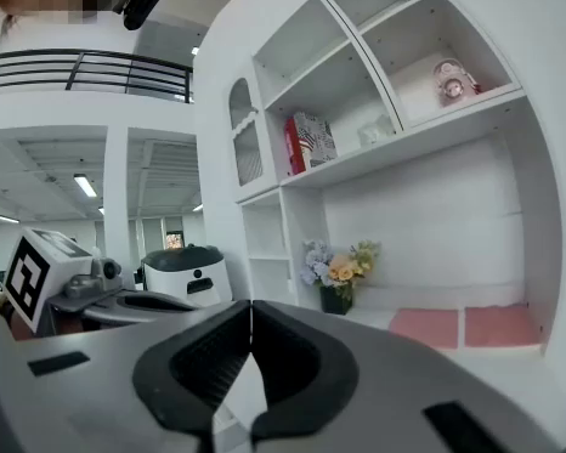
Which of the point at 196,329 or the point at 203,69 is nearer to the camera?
the point at 196,329

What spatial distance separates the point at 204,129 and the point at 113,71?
1662 millimetres

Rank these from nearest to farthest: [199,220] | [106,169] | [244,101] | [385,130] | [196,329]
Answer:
[196,329] < [385,130] < [244,101] < [106,169] < [199,220]

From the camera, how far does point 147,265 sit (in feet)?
3.076

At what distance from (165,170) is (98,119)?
1.679 m

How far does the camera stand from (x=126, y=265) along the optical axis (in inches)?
49.50

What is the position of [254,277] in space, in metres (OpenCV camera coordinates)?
(-0.125, 0.233, 0.816)

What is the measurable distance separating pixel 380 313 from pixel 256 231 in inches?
23.76

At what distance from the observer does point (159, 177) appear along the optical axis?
292.5cm

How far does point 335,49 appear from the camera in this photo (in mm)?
385

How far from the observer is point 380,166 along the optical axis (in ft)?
1.865

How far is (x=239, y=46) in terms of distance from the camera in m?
0.997

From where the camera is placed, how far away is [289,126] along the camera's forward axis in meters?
0.634

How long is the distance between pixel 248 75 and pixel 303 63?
28.7 centimetres

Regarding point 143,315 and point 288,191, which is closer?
point 143,315

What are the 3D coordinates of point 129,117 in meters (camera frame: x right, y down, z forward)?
(-1.554, -1.103, 1.274)

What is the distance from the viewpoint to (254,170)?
699 millimetres

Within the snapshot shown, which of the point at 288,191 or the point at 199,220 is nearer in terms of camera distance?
the point at 288,191

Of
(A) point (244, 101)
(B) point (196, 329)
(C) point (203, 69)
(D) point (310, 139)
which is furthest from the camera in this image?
(C) point (203, 69)

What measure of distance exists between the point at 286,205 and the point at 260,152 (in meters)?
0.227

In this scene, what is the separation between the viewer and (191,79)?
192.8cm

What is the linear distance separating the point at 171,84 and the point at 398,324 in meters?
3.126

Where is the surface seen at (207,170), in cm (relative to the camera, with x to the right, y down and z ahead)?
(-72.0, -52.9, 159.1)
